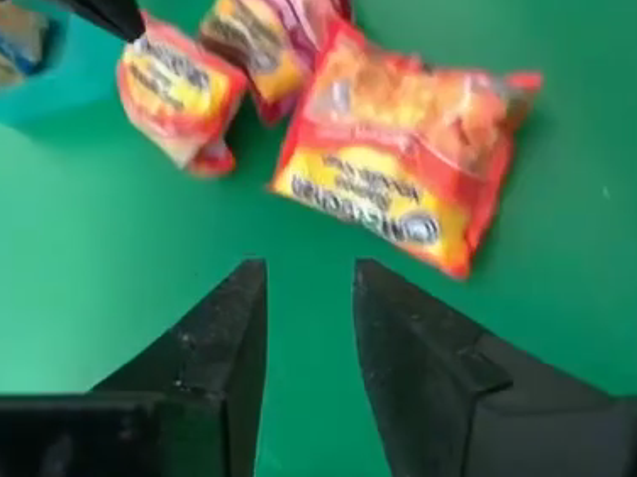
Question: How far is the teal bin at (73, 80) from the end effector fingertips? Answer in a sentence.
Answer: It measures 43 centimeters.

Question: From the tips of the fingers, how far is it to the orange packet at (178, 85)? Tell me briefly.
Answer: approx 30 centimeters

